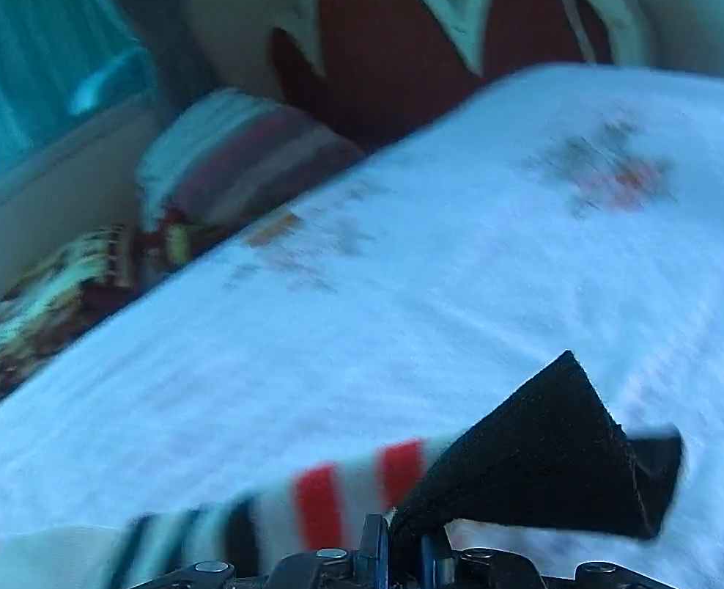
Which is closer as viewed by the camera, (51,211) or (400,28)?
(400,28)

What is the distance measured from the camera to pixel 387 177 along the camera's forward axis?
2.058ft

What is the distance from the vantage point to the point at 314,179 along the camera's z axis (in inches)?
51.78

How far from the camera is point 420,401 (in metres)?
0.32

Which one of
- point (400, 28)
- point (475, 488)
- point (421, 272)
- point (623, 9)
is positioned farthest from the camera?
point (400, 28)

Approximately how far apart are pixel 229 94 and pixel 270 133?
42.1 cm

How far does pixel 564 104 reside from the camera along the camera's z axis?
567 millimetres

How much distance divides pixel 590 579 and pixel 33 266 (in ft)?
6.47

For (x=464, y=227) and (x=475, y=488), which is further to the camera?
(x=464, y=227)

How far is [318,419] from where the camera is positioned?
34.3 cm

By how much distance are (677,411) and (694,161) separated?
0.878 ft

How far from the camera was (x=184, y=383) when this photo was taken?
0.44 m

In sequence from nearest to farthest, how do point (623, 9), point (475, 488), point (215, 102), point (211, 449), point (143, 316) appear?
point (475, 488), point (211, 449), point (143, 316), point (623, 9), point (215, 102)

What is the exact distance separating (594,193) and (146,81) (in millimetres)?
1850

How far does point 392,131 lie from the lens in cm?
143.7

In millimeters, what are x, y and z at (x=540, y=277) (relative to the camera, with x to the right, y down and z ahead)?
(124, -14, 370)

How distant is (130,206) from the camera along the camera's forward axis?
177.0 cm

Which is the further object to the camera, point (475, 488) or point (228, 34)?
point (228, 34)

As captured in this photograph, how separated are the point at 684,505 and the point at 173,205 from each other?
1331 millimetres

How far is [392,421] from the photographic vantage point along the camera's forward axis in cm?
31.8

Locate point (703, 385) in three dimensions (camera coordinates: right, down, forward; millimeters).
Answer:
(179, 41, 245)

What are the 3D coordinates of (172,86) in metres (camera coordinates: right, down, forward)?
(-0.645, -0.732, 1.711)

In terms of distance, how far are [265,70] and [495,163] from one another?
157.3cm
